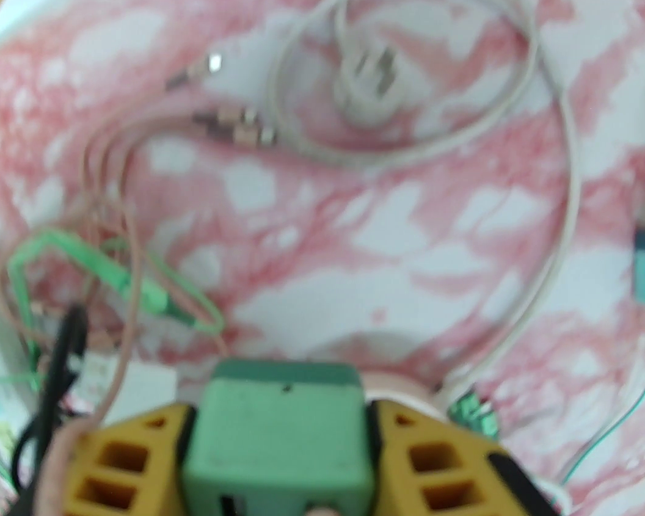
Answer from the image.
please estimate depth for the spot at pixel (x=19, y=213)
Give it in centimeters. No need to be exact. Reply in plain English.
Answer: I'd say 24 cm.
Give me the range from the camera to the spot at pixel (x=328, y=406). Give it in centimeters. No need to be exact. Reply in plain English.
Answer: It's roughly 9 cm from the lens.
Tell me how far it is between the spot at pixel (x=203, y=165) and the rigid plug at (x=276, y=457). Give it in centimeters. No need to be exact. Reply in plain English.
Answer: Somewhere around 19 cm.
The rigid plug at (x=276, y=457): less than 9.4 cm from camera?
Answer: yes
Work out how far the spot at pixel (x=325, y=468) is from the spot at pixel (x=328, y=406). Give it in centimeters. No need to be exact. Reply in plain English.
Answer: About 2 cm apart.
